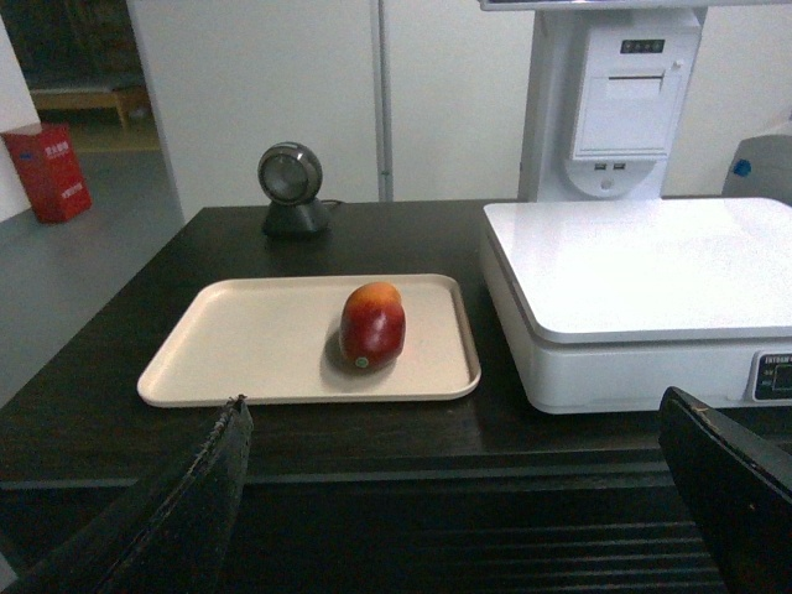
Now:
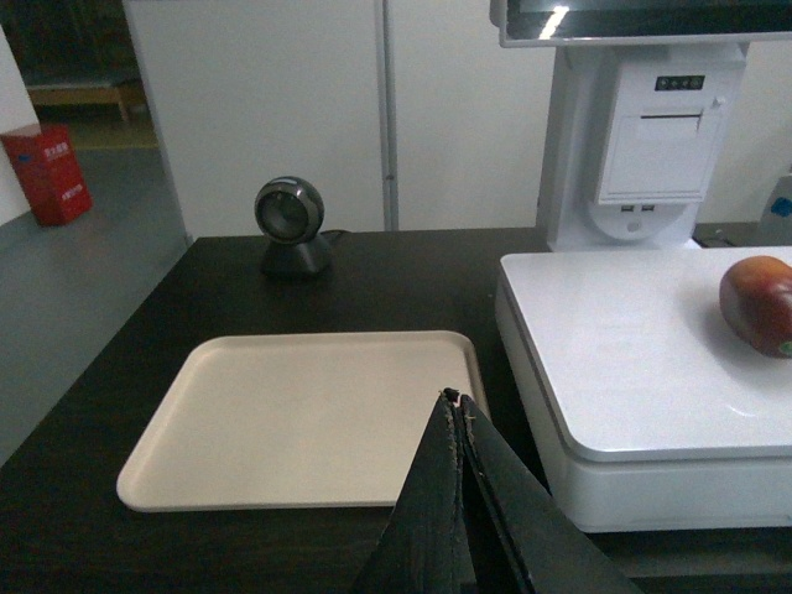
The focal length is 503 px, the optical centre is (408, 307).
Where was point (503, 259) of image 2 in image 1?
[486, 207]
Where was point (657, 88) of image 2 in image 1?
[622, 51]
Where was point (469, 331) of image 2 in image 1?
[456, 276]
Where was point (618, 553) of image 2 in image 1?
[581, 432]
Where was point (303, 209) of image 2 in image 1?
[303, 171]
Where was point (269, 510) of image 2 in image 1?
[273, 406]
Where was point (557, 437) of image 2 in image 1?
[526, 330]
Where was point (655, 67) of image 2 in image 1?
[620, 31]
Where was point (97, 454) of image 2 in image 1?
[116, 368]
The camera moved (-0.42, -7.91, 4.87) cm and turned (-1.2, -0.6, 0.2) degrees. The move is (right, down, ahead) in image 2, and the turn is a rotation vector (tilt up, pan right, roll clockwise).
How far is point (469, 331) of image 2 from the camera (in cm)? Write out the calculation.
Same point in image 1: (456, 276)
Lens distortion: small
Without the rotation = (456, 276) rotated by (1.2, 0.6, -0.2) degrees = (461, 265)
Disparity in y = 265 - 331 = -66 px
Pixels from centre = 265 - 307 = -42 px
Depth = (focal length · move down - pixels from centre · move ahead) / disparity = (503 · (-7.91) - (-42) · 4.87) / (-66) = (-3978.73 - (-204.54)) / (-66) = -3774.19 / (-66) = 57.2 cm
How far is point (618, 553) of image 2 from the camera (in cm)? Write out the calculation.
Same point in image 1: (581, 432)
Lens distortion: small
Without the rotation = (581, 432) rotated by (1.2, 0.6, -0.2) degrees = (586, 421)
Disparity in y = 421 - 553 = -132 px
Pixels from centre = 421 - 307 = 114 px
Depth = (focal length · move down - pixels from centre · move ahead) / disparity = (503 · (-7.91) - 114 · 4.87) / (-132) = (-3978.73 - 555.18) / (-132) = -4533.91 / (-132) = 34.3 cm
